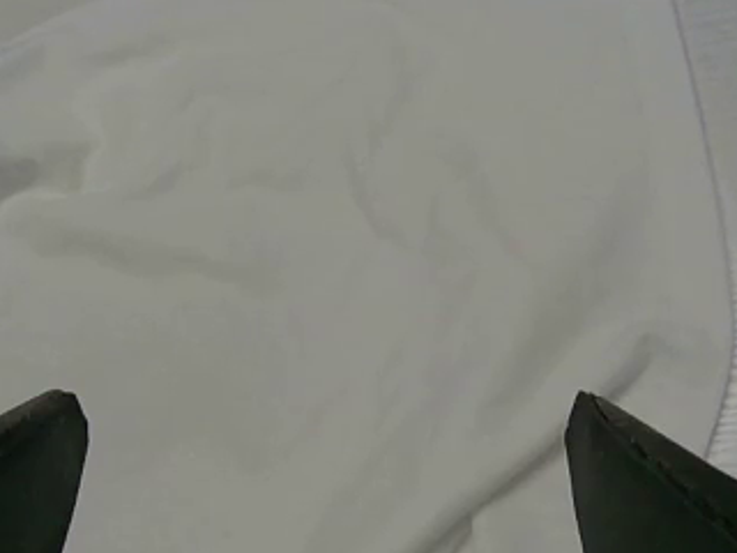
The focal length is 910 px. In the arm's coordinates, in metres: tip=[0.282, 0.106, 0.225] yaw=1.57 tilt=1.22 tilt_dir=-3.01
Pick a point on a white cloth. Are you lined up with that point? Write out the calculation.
White cloth: at (344, 194)
Where the gripper would land if it went straight down: (533, 524)
Error right in the image ≈ -0.075 m
Error up in the image ≈ 0.144 m
Image right, in the arm's axes = (cos(yaw), sin(yaw)) = (cos(1.57), sin(1.57)) = (0.001, 1.000)
Image up, in the arm's axes = (-sin(yaw), cos(yaw)) = (-1.000, 0.001)
Move = error right · image right + error up · image up = -0.075 · (0.001, 1.000) + 0.144 · (-1.000, 0.001) = (-0.144, -0.075) m
Goal = tip + move = (0.282, 0.106) + (-0.144, -0.075) = (0.138, 0.031) m
Distance to move = √((-0.144)² + (-0.075)²) = 0.162 m
Lined up (within 0.02 m)? 0.162 ≥ 0.02, so no
